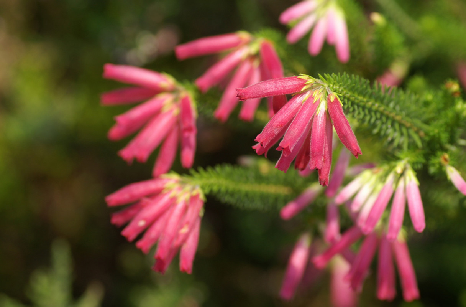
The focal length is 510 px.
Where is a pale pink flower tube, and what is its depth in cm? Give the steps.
Pixel: (342, 125)
Opposite edges: (328, 94), (357, 157)
Apparent size = √((357 - 328)² + (157 - 94)²) = 69 px
Actual size ≈ 2.2 cm
Distance from the camera = focal length · actual size / apparent size = 510 · 2.2 / 69 = 16.3 cm
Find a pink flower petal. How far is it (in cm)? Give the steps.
Pixel: (138, 77)
Opposite edges: (104, 68), (174, 85)
Apparent size = √((174 - 104)² + (85 - 68)²) = 72 px
Actual size ≈ 3.1 cm
Distance from the camera = focal length · actual size / apparent size = 510 · 3.1 / 72 = 22.0 cm
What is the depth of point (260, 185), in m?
0.217
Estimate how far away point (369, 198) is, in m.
0.192
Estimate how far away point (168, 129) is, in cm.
21.4
